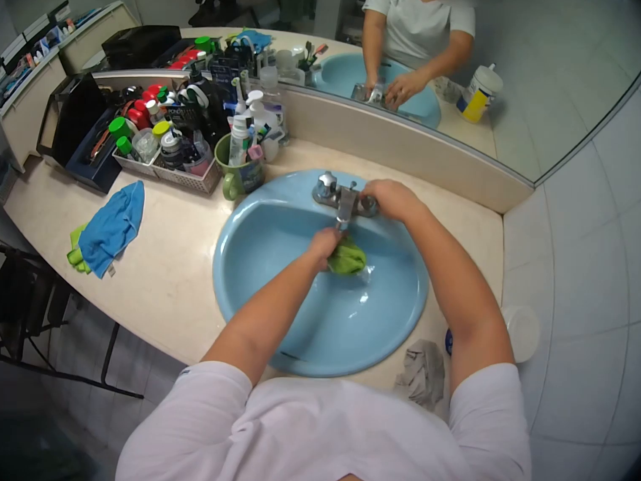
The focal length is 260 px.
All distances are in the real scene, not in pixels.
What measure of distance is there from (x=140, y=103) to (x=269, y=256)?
55.2 cm

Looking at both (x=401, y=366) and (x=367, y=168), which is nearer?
(x=401, y=366)

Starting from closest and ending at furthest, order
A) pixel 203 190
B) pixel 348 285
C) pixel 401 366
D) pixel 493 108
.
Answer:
pixel 401 366, pixel 203 190, pixel 348 285, pixel 493 108

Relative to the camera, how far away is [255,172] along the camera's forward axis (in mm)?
532

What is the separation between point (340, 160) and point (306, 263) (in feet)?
1.008

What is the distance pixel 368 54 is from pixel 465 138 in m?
0.443

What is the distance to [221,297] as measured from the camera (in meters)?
0.493

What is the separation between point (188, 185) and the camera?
550 mm

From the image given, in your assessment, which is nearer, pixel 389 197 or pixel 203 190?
pixel 389 197

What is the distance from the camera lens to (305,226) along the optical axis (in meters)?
0.593

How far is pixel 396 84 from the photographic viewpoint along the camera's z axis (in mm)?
599

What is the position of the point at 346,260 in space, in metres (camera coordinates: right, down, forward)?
(0.056, 0.041, 0.547)

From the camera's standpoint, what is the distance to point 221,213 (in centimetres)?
56.2

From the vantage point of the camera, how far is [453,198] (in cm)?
64.1

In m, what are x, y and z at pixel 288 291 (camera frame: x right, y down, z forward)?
(-0.050, 0.080, 0.396)

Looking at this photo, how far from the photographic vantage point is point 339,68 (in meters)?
0.798

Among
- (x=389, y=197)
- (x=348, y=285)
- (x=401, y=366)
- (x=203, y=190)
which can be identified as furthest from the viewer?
(x=348, y=285)

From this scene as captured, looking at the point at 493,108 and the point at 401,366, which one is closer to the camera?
the point at 401,366

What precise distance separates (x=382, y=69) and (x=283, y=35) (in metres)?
0.501

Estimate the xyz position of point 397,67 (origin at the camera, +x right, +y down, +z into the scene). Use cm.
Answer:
(31.5, -68.3, 83.4)

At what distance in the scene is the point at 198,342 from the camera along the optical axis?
1.500 ft

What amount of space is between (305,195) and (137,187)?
45.1 cm

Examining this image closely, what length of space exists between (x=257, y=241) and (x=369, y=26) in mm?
820
